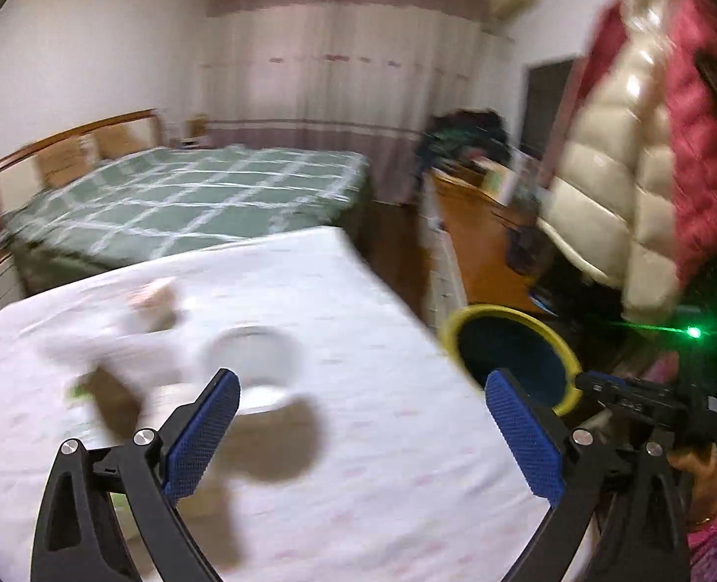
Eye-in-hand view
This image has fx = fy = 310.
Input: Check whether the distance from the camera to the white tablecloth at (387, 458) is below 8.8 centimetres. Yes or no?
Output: no
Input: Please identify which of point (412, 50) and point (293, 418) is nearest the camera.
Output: Looks like point (293, 418).
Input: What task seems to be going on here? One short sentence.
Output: An open gripper is over a table with some items on it, but the exact task isn't clear.
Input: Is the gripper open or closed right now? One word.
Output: Open
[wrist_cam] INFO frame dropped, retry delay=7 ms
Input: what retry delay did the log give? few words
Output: 7 ms
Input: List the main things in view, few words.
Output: Gripper, table, white cup-like item, bed, curtains, yellow-rimmed bin, hanging jackets
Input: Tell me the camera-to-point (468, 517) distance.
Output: It's roughly 17.4 centimetres from the lens.
